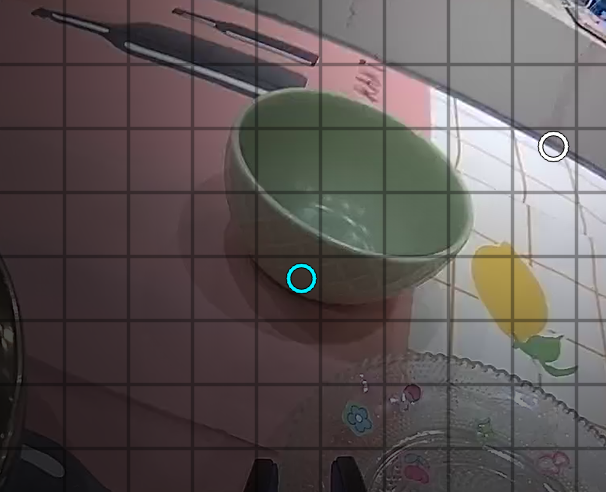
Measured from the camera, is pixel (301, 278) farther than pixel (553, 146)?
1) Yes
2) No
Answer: 2) No
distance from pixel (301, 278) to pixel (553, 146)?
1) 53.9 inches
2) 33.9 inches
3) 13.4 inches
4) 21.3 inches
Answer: 1) 53.9 inches
